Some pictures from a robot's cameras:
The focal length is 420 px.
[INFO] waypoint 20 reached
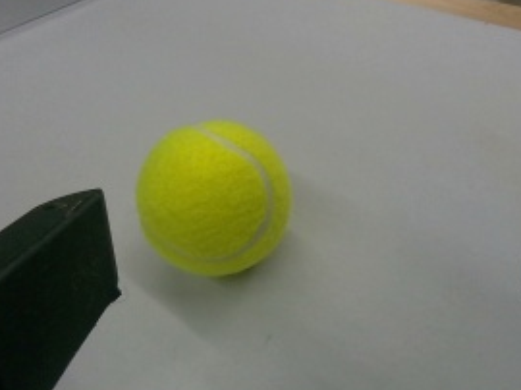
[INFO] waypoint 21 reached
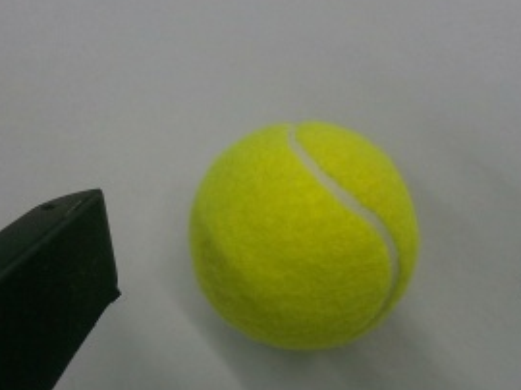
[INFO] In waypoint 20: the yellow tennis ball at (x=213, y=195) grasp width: 2.4 in.
